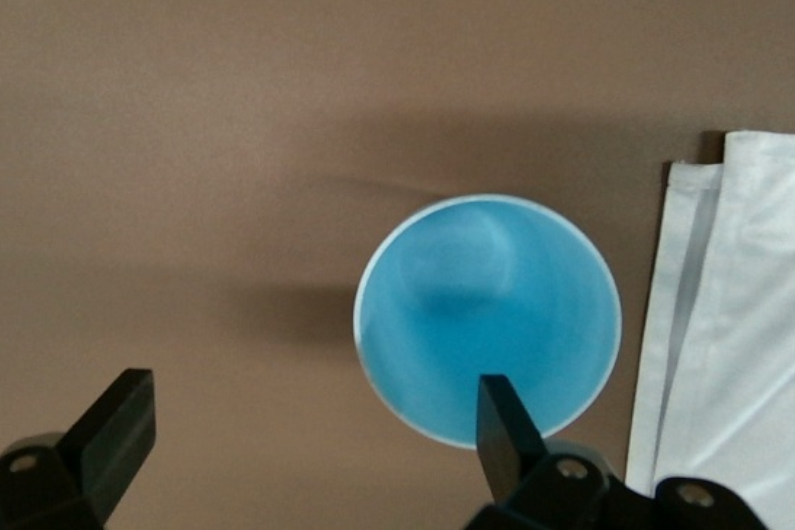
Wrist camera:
- Is the blue cup located at (x=487, y=283) to the gripper's left or to its right?
= right
- How much farther forward along the tool axis is the cloth located at (x=723, y=395) than the fingertips? [inches]
= 2.9
- Along the approach axis only, how far from the fingertips to the blue cup located at (x=487, y=283)? [inches]
= 3.2
